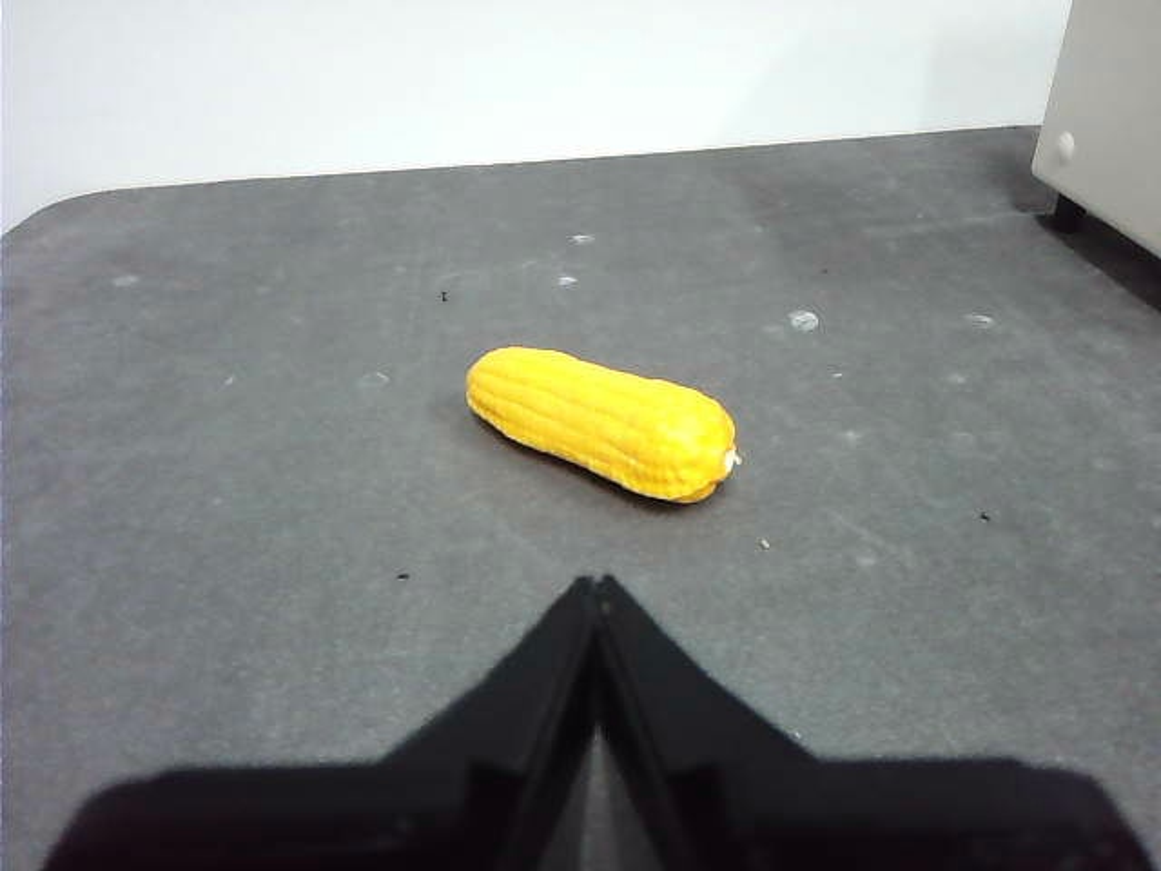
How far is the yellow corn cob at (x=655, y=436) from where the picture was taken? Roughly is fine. 30 cm.
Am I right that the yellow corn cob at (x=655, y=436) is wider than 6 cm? No.
